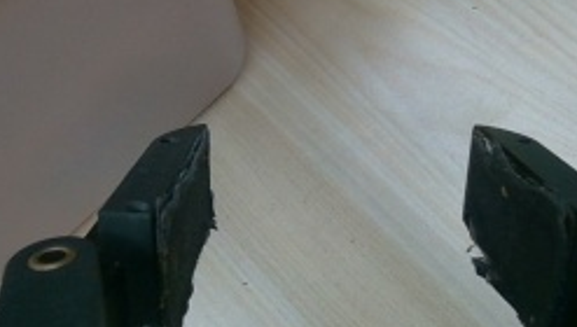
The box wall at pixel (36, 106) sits 13 cm from the camera.
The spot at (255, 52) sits 23 cm from the camera.
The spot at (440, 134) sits 21 cm from the camera.
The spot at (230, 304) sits 20 cm from the camera.
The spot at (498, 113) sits 21 cm from the camera.
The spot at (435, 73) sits 22 cm from the camera.
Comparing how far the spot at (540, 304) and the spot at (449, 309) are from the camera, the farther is the spot at (449, 309).
